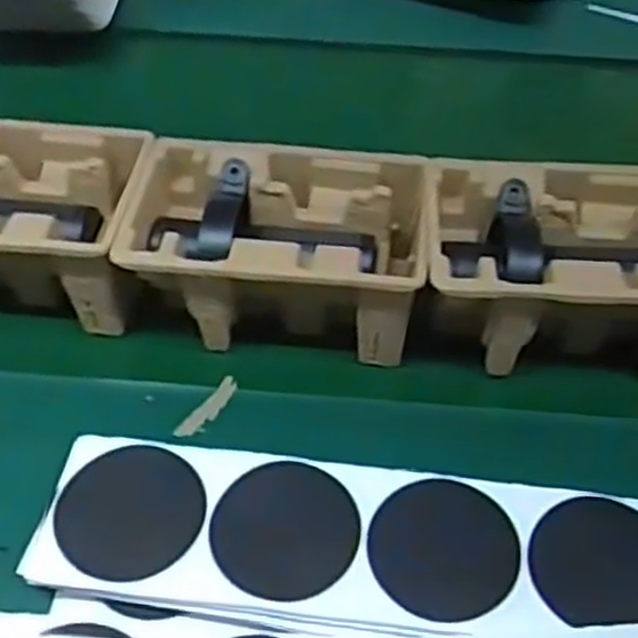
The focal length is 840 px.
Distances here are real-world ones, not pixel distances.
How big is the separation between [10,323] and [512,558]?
0.452m

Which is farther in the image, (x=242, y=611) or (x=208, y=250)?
(x=208, y=250)

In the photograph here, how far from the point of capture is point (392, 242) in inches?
27.67

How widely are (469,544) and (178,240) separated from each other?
0.295 m

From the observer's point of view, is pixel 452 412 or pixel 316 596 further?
pixel 452 412

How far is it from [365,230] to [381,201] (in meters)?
0.027

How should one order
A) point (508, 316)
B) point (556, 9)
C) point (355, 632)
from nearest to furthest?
point (355, 632)
point (508, 316)
point (556, 9)

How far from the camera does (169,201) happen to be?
2.297ft

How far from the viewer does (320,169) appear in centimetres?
67.8

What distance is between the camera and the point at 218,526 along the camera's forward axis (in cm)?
53.4

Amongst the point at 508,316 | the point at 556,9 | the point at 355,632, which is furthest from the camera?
the point at 556,9

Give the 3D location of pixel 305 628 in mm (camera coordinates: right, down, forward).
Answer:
(-8, 184, 492)

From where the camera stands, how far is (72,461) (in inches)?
22.56

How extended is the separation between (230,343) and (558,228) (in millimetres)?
273

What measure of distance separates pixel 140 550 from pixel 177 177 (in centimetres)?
30.5

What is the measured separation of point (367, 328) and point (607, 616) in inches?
10.32

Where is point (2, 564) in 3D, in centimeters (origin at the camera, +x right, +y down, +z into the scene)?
(-20.6, 16.0, 54.7)

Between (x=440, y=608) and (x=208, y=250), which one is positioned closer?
(x=440, y=608)

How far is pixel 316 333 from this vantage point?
2.321 feet

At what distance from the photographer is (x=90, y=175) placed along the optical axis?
683mm

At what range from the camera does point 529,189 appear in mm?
650

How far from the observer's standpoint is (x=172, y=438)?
617 mm

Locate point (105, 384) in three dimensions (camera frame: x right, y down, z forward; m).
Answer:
(-0.165, 0.051, 0.651)
